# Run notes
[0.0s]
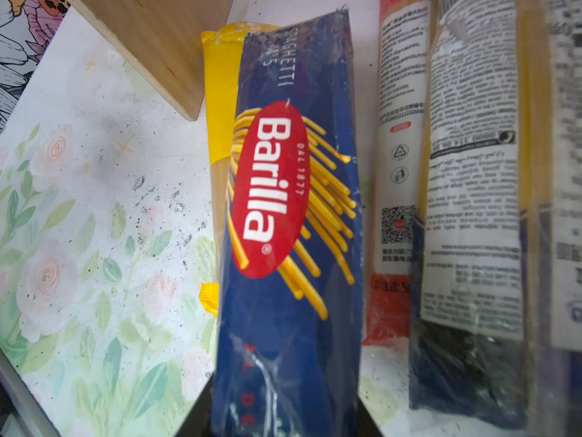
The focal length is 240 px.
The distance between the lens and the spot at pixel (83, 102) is 350 millimeters.
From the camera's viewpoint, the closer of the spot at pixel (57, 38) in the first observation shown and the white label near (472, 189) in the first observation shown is the white label near (472, 189) in the first observation shown.
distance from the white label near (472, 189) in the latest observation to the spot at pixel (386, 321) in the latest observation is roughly 82 millimeters
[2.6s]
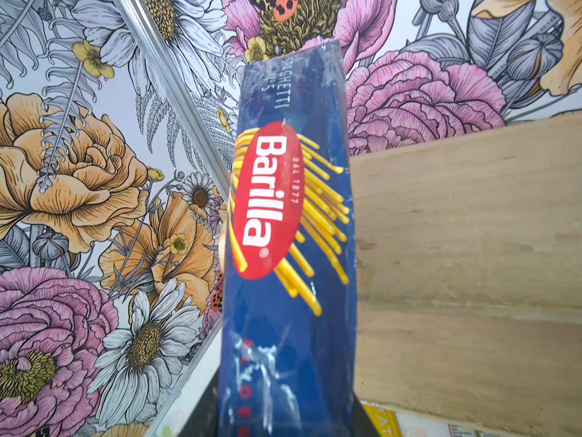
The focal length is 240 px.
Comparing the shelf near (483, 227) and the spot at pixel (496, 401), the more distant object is the spot at pixel (496, 401).
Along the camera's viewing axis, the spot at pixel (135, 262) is 572 millimeters out.
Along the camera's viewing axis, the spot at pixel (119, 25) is 524 millimeters out.
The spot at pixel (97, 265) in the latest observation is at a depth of 505 millimeters.
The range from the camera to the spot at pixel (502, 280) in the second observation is 157 millimeters.
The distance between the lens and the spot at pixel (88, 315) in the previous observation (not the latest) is 248 millimeters.
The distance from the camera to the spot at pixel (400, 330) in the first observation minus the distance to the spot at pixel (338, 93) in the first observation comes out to 48 millimeters.
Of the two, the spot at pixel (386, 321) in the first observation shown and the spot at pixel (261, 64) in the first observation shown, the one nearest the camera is the spot at pixel (261, 64) in the first observation shown.
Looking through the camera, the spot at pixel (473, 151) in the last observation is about 257 millimeters away.
